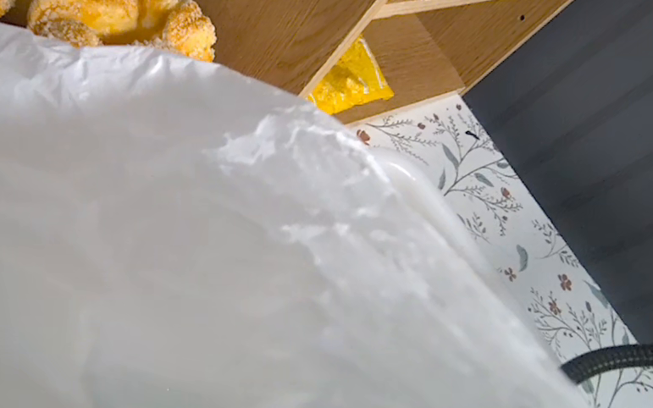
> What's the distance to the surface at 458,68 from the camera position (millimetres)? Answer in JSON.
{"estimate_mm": 653}
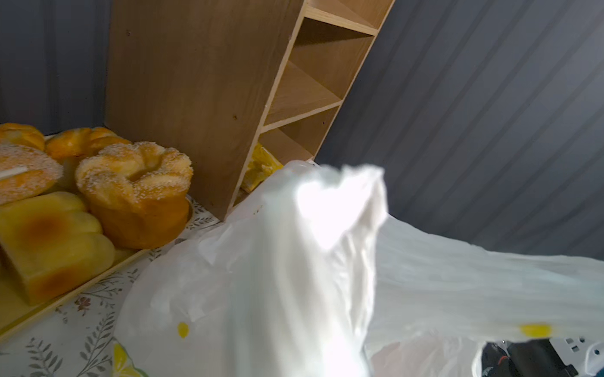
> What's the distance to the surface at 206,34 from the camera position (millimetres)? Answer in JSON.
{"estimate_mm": 389}
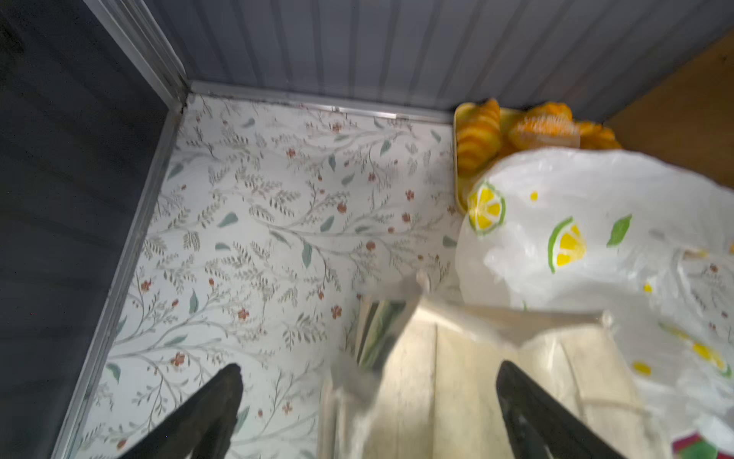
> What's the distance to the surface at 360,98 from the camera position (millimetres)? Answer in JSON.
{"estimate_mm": 504}
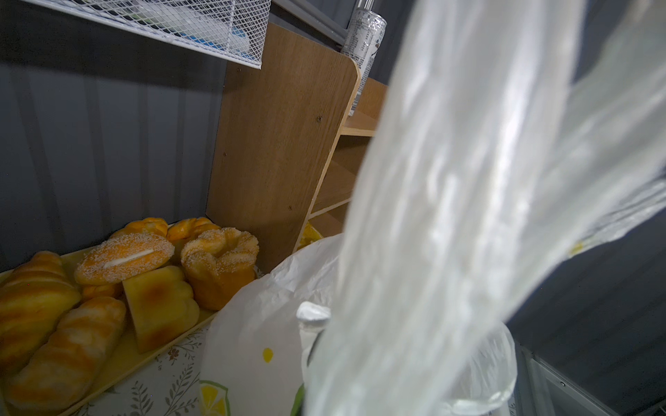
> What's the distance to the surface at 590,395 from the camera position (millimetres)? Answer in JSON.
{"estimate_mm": 561}
